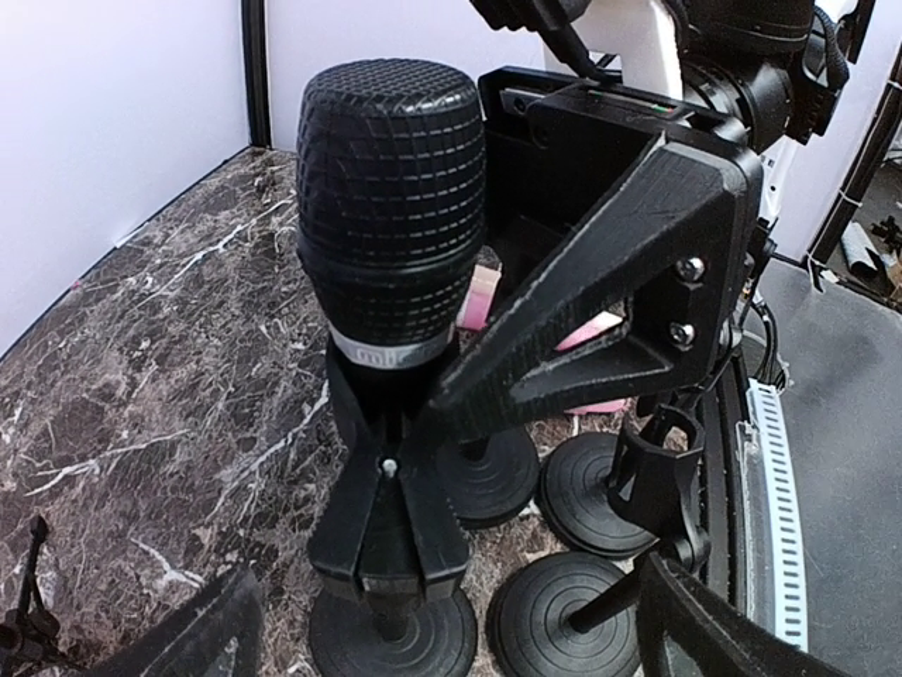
Could you tell me the width of the microphone at (389, 134)? 3.7 centimeters
What's the camera depth reading for the microphone at (389, 134)? 7.8 centimeters
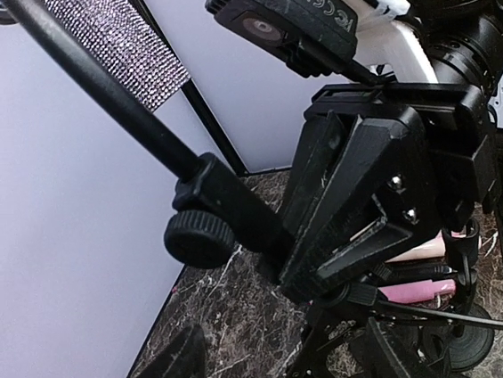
Could you tell me the width of the knob? 2.1 centimeters
What's the camera depth reading for the knob? 8.4 centimeters
